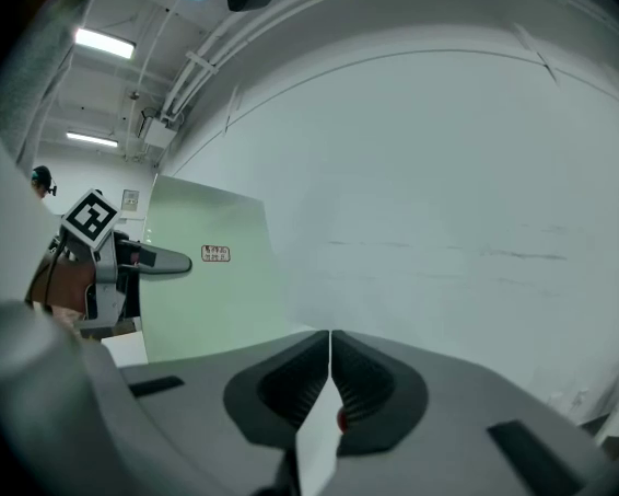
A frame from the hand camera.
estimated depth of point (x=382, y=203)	0.60 m
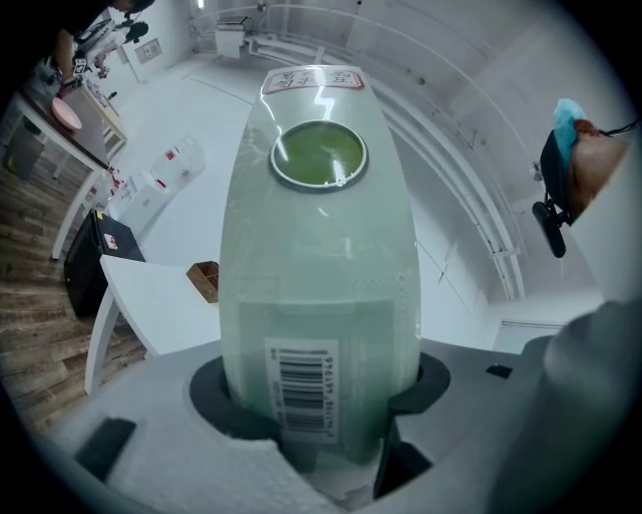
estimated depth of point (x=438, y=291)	1.35 m
